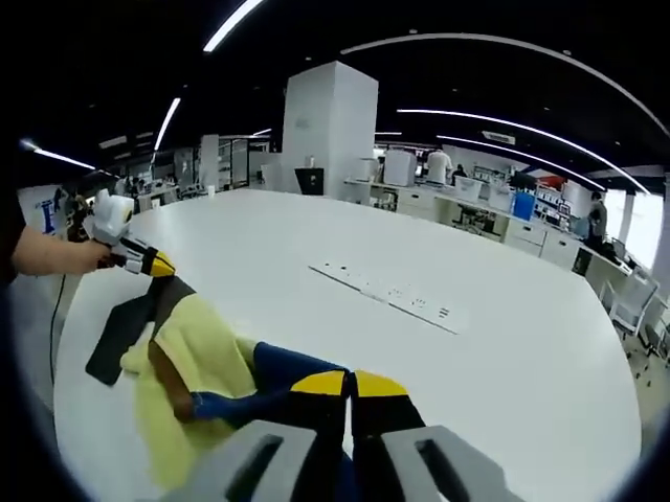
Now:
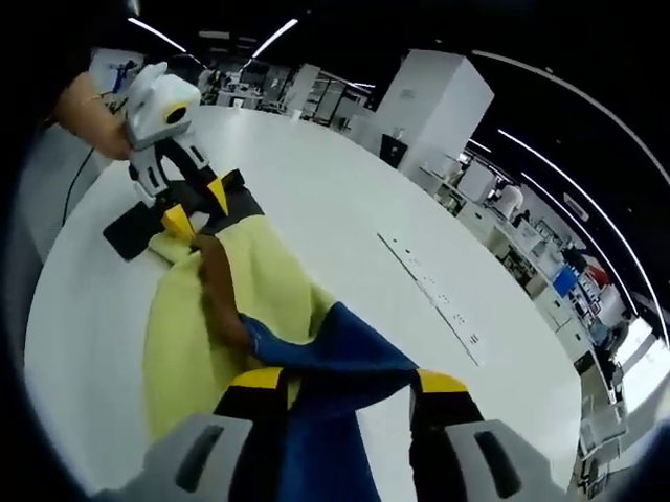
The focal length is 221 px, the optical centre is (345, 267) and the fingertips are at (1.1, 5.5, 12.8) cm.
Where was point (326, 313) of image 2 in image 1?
[253, 358]
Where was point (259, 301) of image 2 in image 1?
[205, 375]
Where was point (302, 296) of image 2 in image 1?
[233, 354]
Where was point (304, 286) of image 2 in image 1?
[231, 343]
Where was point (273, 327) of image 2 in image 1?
[224, 391]
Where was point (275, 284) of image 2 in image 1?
[210, 354]
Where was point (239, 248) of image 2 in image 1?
[173, 340]
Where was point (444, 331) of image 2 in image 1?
[405, 320]
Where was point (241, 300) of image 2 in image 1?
[190, 382]
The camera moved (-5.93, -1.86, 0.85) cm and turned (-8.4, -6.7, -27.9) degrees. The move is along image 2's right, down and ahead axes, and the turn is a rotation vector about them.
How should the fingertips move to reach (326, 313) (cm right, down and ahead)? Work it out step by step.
In image 1: (253, 358)
Lens distortion: too large to triangulate
Estimated depth: about 16.8 cm
Right of the camera = (x - centre x) * depth / focal length = (326 - 345) * 16.8 / 221 = -1.4 cm
Down from the camera = (y - centre y) * depth / focal length = (313 - 267) * 16.8 / 221 = 3.5 cm
From the fingertips = (right, down, depth) - fingertips = (-1.4, 3.5, 16.8) - (1.1, 5.5, 12.8) = (-2.5, -2.0, 4.0) cm
Is that point where the fingertips would close? no
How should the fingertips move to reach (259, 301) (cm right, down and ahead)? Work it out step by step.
In image 1: (205, 375)
Lens distortion: too large to triangulate
Estimated depth: about 15.7 cm
Right of the camera: about -6.6 cm
Down from the camera: about 2.6 cm
From the fingertips = (right, down, depth) - fingertips = (-6.6, 2.6, 15.7) - (1.1, 5.5, 12.8) = (-7.7, -2.9, 2.9) cm
Is that point where the fingertips would close? no
